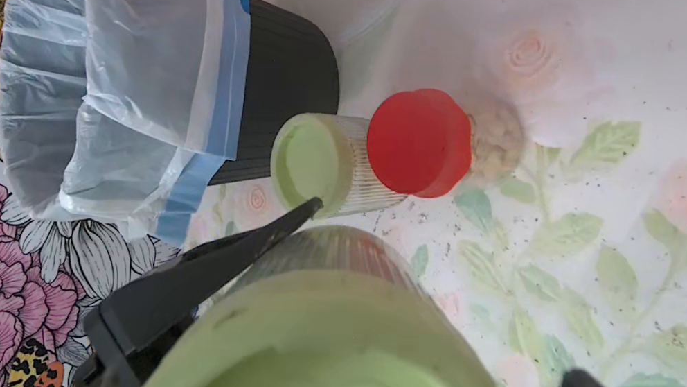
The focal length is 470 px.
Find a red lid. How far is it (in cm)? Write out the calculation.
Location: (419, 134)
Edge pixels: (366, 143), (470, 143)
Apparent size = 470 − 366 = 104 px
True size ≈ 7.1 cm
Depth = focal length × true size ÷ apparent size = 470 × 7.1 ÷ 104 = 32.1 cm
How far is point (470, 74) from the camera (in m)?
0.42
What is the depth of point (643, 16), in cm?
33.6
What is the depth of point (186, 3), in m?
0.34
